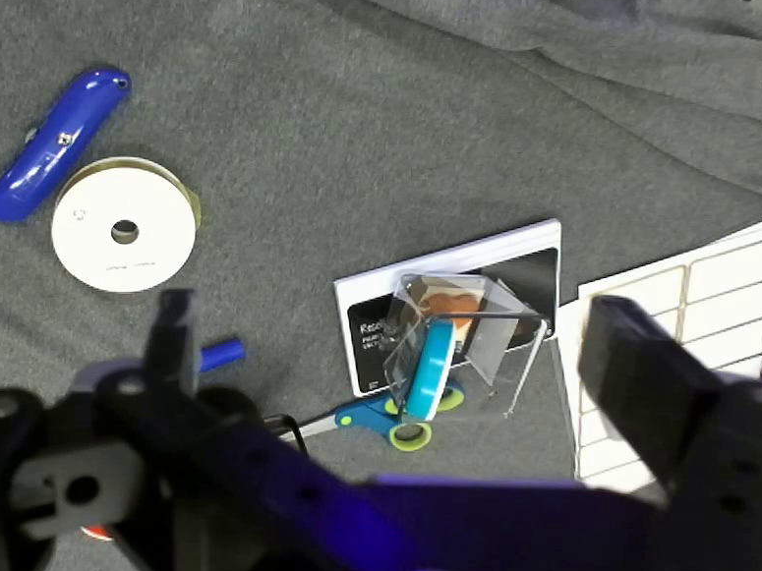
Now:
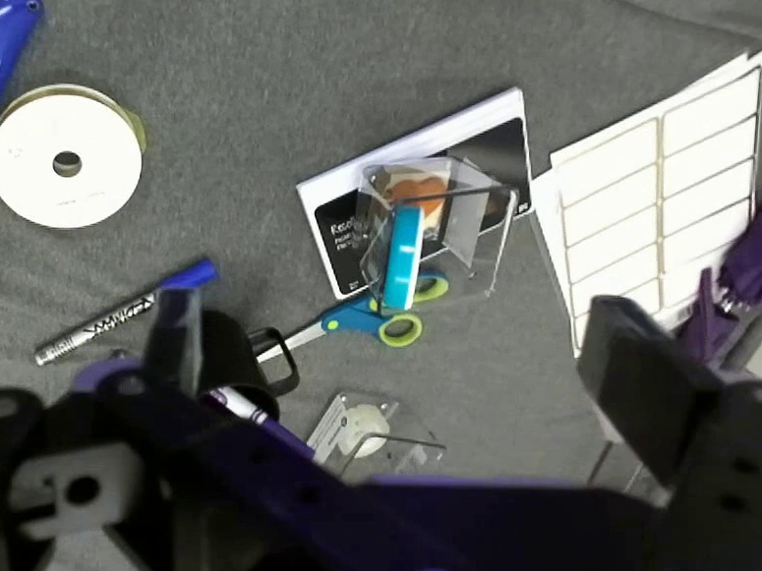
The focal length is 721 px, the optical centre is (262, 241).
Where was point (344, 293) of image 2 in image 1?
[363, 391]
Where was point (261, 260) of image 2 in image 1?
[287, 348]
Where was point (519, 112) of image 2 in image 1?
[555, 242]
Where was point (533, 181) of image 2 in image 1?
[559, 309]
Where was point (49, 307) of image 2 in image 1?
[77, 362]
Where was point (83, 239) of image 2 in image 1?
[123, 303]
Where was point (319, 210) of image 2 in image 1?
[352, 308]
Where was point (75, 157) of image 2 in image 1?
[133, 226]
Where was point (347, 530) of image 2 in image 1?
on the gripper
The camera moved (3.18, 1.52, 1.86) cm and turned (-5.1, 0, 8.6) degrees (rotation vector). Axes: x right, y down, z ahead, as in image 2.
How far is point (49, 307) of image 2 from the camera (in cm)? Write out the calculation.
In image 1: (77, 362)
Lens distortion: small
Without the rotation = (77, 362) rotated by (5.1, 0, -8.6) degrees = (94, 323)
Shift in x = 94 - 49 = 45 px
Pixels from centre = 94 - 262 = -168 px
Depth = (focal length · move right - pixels from centre · move ahead) / shift = (721 · 3.18 - (-168) · 1.86) / 45 = (2292.78 - (-312.48)) / 45 = 2605.26 / 45 = 57.9 cm
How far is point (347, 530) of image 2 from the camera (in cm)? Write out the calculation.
In image 1: it moves with the camera, so can't triangulate
Estimated depth ≈ 7.7 cm
